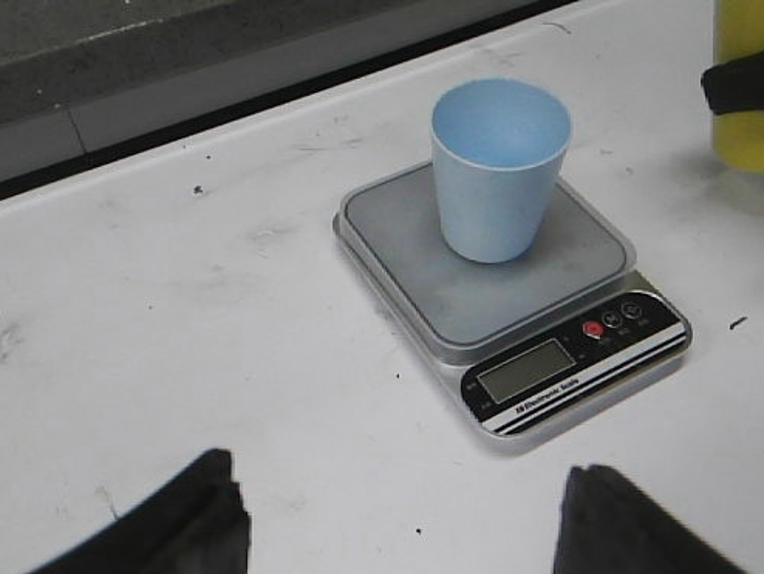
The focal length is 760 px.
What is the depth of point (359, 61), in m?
0.628
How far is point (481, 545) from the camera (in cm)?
38.3
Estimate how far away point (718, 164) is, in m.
0.562
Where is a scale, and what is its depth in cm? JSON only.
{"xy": [542, 339], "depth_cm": 43.6}
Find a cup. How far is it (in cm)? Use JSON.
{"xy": [500, 127], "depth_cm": 43.7}
